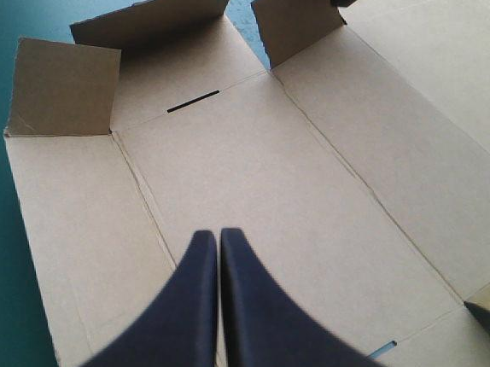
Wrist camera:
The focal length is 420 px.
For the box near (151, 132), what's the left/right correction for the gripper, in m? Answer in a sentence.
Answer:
The left-right offset of the box near (151, 132) with respect to the end effector is 0.060 m left.
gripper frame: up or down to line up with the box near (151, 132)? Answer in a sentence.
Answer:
For pointing at the box near (151, 132), the required vertical shift in the end effector's frame is down.
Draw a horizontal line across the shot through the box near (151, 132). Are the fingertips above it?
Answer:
No.
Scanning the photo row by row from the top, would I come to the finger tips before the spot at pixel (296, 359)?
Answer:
Yes.
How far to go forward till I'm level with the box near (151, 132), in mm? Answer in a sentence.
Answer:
The fingertips would draw even with the box near (151, 132) after a forward move of 291 mm.
